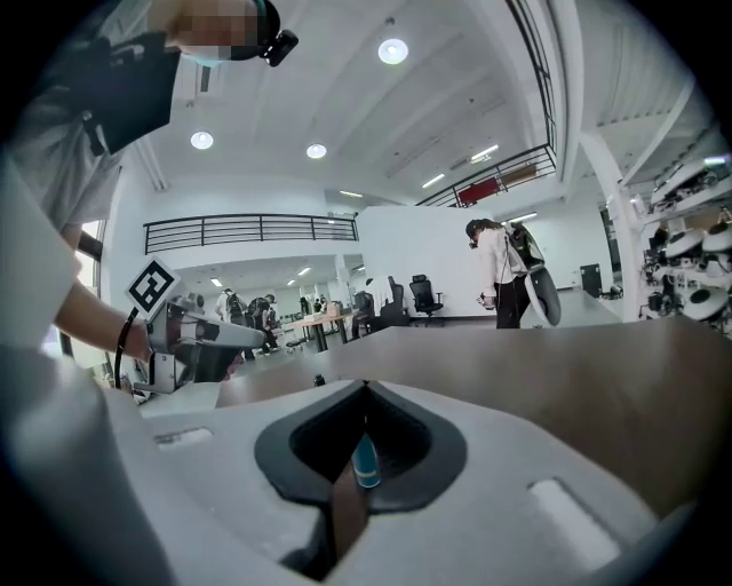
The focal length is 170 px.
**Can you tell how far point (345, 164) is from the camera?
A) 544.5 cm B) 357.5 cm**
A) 544.5 cm

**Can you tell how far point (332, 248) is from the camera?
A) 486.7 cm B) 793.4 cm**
A) 486.7 cm

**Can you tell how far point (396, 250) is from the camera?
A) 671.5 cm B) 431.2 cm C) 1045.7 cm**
B) 431.2 cm

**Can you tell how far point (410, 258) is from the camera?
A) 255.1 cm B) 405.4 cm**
B) 405.4 cm

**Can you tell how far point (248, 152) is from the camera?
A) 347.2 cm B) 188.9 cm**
A) 347.2 cm

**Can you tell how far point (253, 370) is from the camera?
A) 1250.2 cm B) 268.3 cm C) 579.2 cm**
B) 268.3 cm

